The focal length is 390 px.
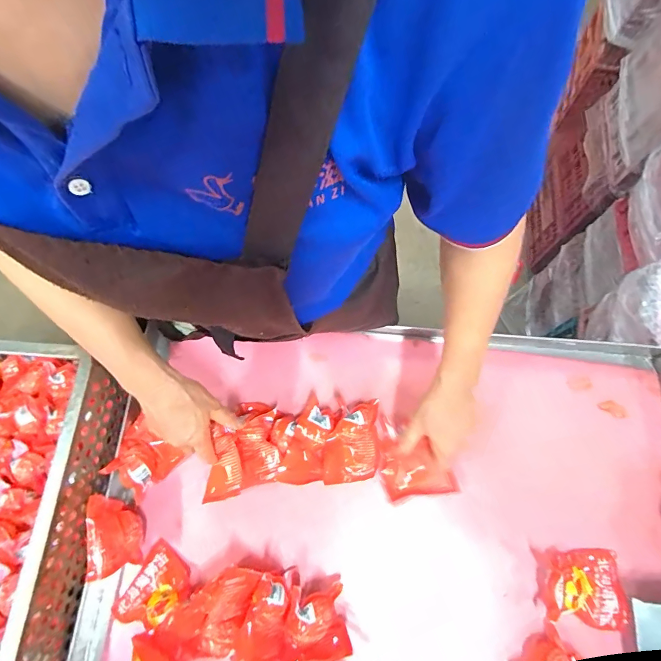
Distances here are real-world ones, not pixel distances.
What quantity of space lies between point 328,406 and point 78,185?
46.8 centimetres

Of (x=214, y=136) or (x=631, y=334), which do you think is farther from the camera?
(x=631, y=334)

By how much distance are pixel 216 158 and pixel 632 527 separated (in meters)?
0.676

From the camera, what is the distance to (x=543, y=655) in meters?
0.491

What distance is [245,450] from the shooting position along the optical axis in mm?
566

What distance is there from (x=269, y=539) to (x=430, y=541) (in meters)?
0.231

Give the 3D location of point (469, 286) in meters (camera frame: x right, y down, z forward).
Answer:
(0.142, -0.045, 0.400)

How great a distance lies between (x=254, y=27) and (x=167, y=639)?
64.2 cm

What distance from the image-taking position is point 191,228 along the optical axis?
8.52 inches

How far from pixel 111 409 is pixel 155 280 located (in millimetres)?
435

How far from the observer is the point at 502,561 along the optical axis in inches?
21.28

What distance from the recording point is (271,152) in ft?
0.583

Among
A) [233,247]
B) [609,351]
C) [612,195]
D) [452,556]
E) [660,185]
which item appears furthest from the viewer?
[612,195]

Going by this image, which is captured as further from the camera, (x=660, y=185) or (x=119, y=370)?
(x=660, y=185)

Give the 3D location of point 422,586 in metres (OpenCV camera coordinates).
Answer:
(0.128, 0.356, 0.546)

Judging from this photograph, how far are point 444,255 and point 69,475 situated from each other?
55.1cm

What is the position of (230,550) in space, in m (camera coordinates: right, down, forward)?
(-0.139, 0.306, 0.546)

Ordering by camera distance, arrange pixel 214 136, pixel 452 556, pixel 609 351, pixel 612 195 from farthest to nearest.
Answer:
pixel 612 195
pixel 609 351
pixel 452 556
pixel 214 136

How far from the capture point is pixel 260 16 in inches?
4.64

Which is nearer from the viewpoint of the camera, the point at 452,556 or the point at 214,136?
the point at 214,136

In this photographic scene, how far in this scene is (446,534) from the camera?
1.862 feet

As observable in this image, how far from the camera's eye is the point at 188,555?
0.548m

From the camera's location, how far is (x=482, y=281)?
0.391m
